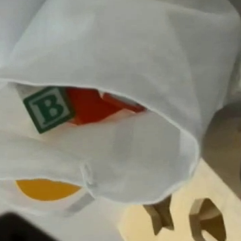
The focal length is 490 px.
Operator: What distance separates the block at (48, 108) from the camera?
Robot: 32cm
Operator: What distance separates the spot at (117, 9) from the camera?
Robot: 29cm
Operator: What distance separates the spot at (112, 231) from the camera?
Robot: 50cm
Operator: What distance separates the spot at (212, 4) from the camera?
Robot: 30cm
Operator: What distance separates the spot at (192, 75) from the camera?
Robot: 29cm
